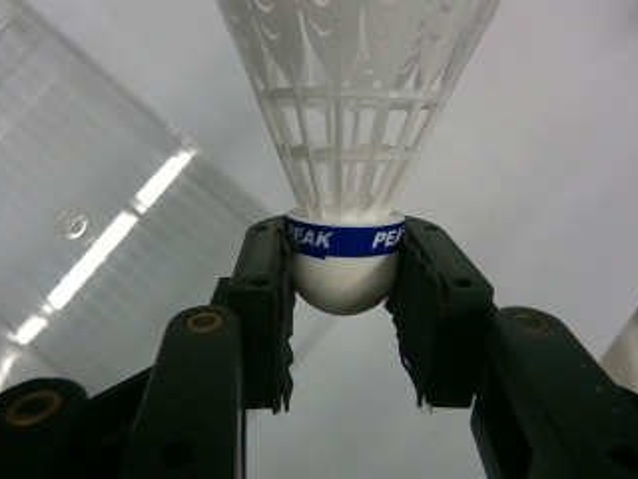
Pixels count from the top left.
Query: Checking: how far is the spot at pixel (174, 172) from my camera right now?
Result: Approx. 10.8 inches.
Query: What depth does the camera see the spot at pixel (461, 208) at?
Result: Approx. 11.4 inches.
Query: Could you work out the distance between the spot at pixel (144, 28) and the spot at pixel (192, 194)?
Result: Approx. 4.5 inches.
Query: The spot at pixel (461, 208) to the spot at pixel (174, 172), how far?
Result: Approx. 7.4 inches.
Query: For this image, determine the depth of the spot at pixel (192, 194).
Result: Approx. 10.8 inches.
Query: I need the actual distance from the spot at pixel (0, 168) to the spot at pixel (447, 134), not the on-screen one.
Result: Approx. 11.4 inches.
